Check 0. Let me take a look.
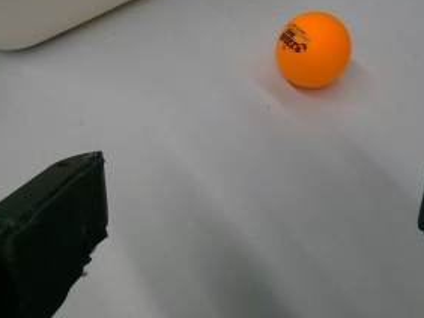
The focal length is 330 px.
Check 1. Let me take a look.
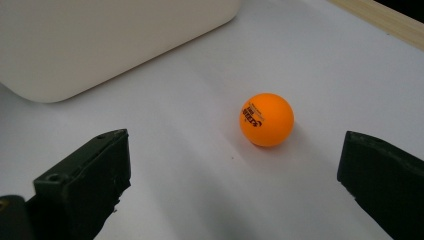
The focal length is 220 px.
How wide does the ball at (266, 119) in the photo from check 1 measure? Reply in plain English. Approximately 0.04 m.
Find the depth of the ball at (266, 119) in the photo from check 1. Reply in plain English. The ball at (266, 119) in the photo from check 1 sits about 0.15 m away.
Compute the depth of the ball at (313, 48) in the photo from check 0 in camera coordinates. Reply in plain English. Roughly 0.16 m from the viewpoint.
